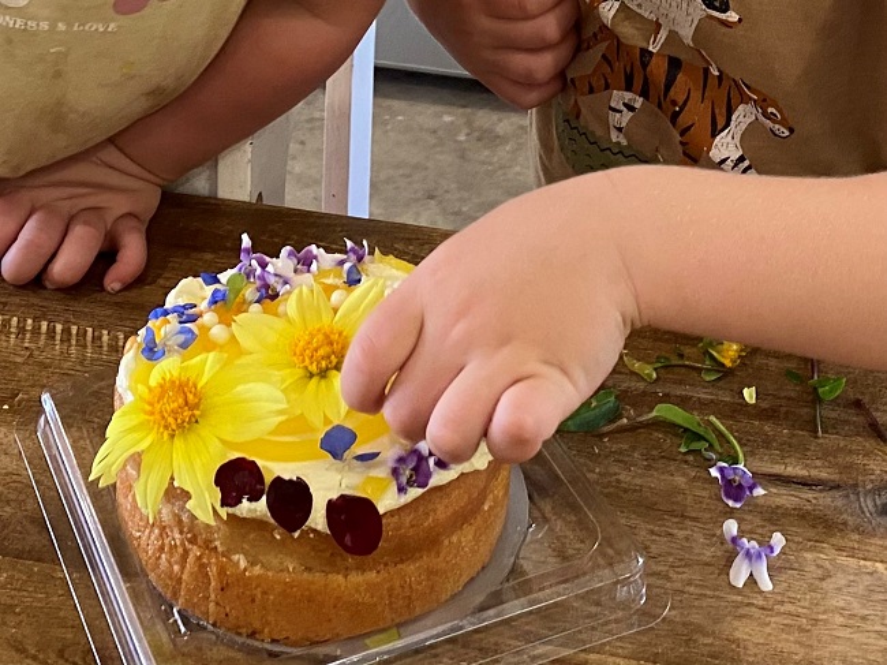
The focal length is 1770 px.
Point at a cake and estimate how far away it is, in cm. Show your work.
Location: (287, 460)
Edge pixels: (172, 292), (397, 620)
Size in the image = √((397 - 172)² + (620 - 292)²) = 398 px
Physical size ≈ 17.0 cm
Depth = focal length × physical size / size in the image = 1770 × 17.0 / 398 = 75.6 cm
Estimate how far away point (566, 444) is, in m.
0.87
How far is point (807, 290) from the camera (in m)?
0.71
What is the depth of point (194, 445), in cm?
74.3
